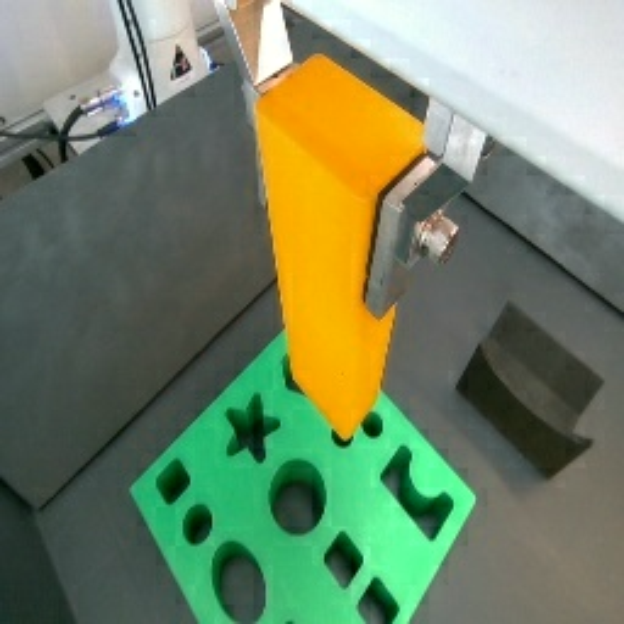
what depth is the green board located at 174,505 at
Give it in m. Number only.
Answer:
0.342
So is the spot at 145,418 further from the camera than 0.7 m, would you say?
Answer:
no
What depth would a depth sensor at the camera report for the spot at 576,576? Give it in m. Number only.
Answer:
0.367
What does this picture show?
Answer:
A metal gripper holds an orange block above a green board with cutouts of various shapes, while a dark block with a curved side lies on the grey surface to the right.
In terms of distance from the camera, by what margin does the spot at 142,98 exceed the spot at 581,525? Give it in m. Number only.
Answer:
0.185
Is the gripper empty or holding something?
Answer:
Holding something
